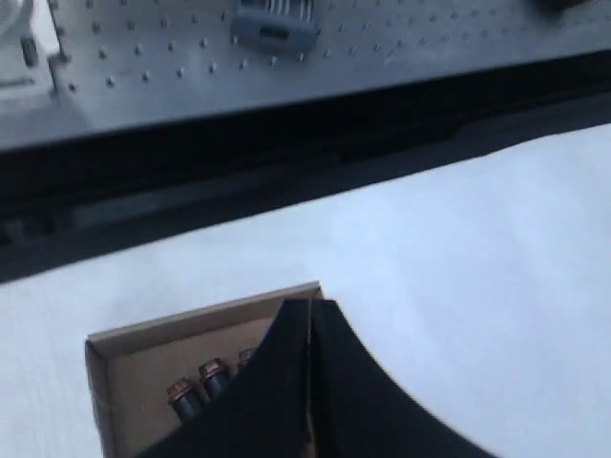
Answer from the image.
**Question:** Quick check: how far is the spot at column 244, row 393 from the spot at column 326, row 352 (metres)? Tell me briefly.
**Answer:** 0.020 m or so.

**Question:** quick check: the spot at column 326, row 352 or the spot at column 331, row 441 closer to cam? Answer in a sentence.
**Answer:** The spot at column 331, row 441 is the nearer one.

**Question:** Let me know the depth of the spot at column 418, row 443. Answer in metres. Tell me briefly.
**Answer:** About 0.061 m.

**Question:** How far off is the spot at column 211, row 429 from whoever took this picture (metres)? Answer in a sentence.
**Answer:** The depth is 0.064 m.

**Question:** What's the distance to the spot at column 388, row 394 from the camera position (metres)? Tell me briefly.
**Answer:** 0.075 m from the camera.

